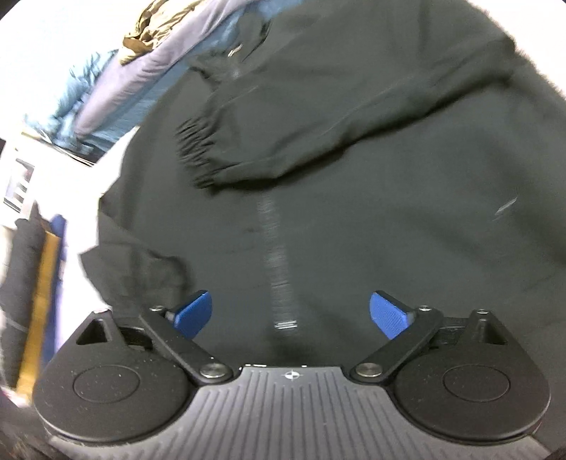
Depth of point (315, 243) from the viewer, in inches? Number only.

9.0

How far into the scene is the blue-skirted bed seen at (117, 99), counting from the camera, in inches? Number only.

32.4

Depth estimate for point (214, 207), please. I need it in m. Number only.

0.292

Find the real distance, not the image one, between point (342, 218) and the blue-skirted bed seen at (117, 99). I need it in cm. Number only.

113.1

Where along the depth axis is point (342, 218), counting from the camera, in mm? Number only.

217

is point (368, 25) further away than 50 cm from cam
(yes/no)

no

